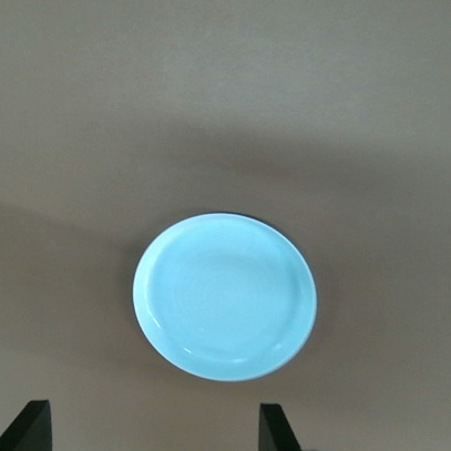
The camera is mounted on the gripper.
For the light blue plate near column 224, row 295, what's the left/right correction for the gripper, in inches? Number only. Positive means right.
+2.1

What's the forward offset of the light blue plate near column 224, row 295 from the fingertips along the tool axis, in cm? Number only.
28.7

